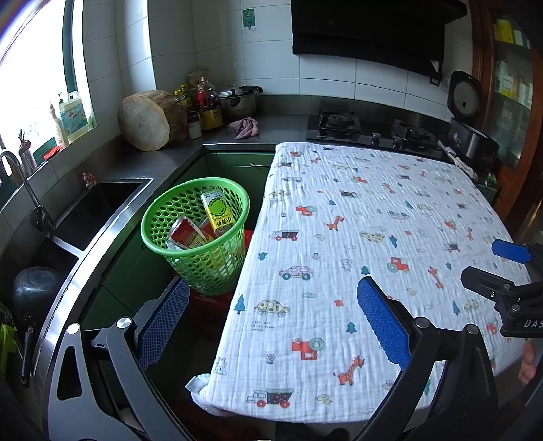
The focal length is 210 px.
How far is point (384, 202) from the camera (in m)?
0.46
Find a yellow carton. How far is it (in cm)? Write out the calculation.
Pixel: (216, 210)
Edges: (207, 215), (229, 206)
Span in pixels = sqrt((229 - 207)**2 + (215 - 206)**2) = 24 px
Physical span ~ 5.6 cm
Depth = focal length * physical span / span in pixels = 210 * 5.6 / 24 = 49.0 cm
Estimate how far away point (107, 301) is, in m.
0.39
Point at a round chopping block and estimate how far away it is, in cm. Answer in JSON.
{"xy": [146, 122], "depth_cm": 74.2}
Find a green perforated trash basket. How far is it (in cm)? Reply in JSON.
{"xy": [195, 237], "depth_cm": 43.2}
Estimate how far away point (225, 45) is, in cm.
91.4
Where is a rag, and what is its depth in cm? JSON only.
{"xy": [245, 128], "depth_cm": 87.2}
